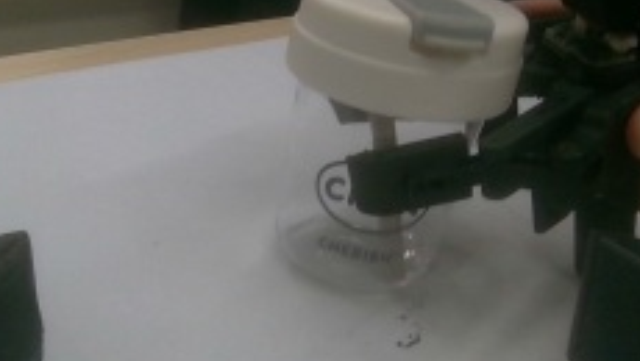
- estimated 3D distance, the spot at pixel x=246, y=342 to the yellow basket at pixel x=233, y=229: can't see any yellow basket
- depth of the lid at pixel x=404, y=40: 19.4cm
